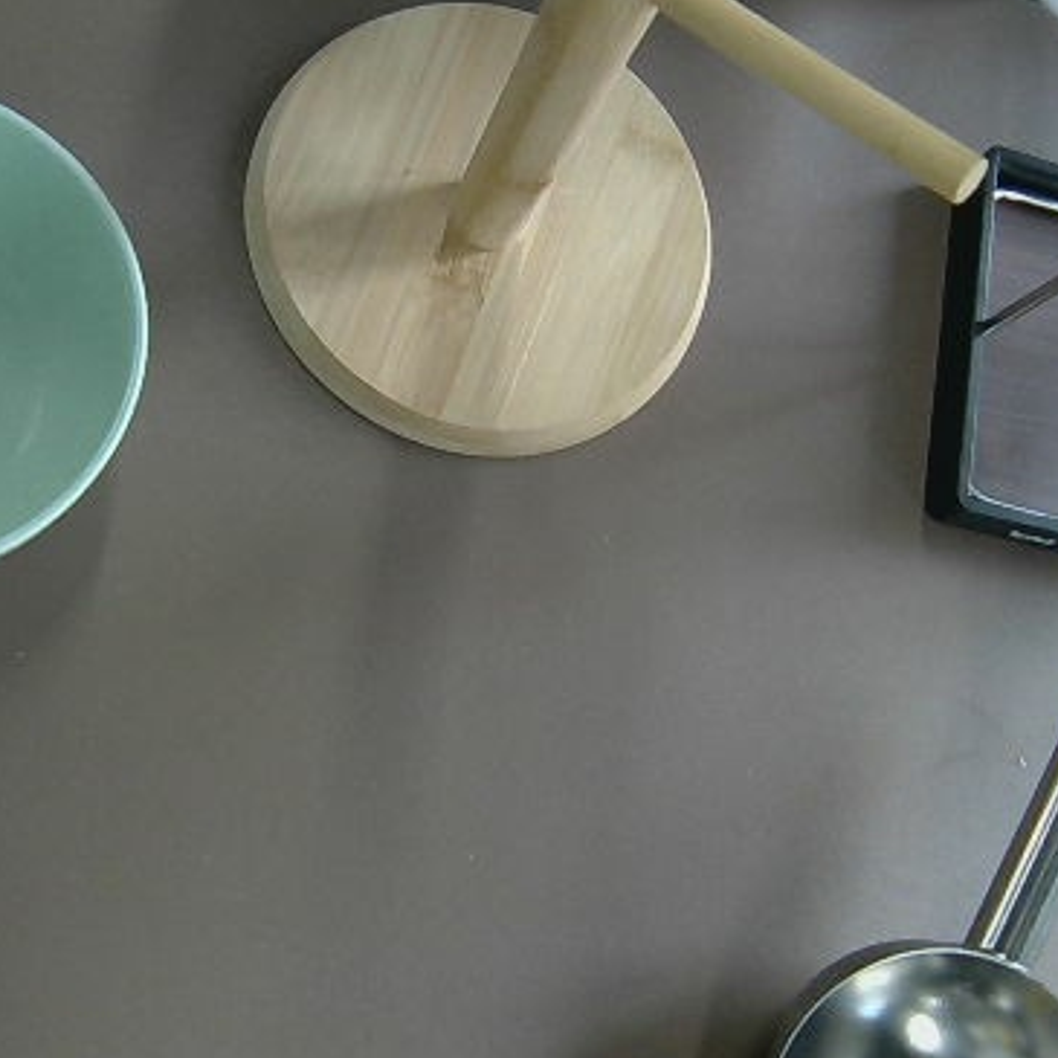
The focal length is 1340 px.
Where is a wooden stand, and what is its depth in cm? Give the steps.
Position in the image: (479, 210)
Edges: (474, 5), (691, 338)
Span in the image = sqrt((691 - 474)^2 + (338 - 5)^2) = 397 px
True span ≈ 12.8 cm
Depth = focal length * true span / span in the image = 1340 * 12.8 / 397 = 43.2 cm
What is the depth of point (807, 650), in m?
0.423
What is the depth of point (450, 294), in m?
0.410
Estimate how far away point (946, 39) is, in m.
0.482
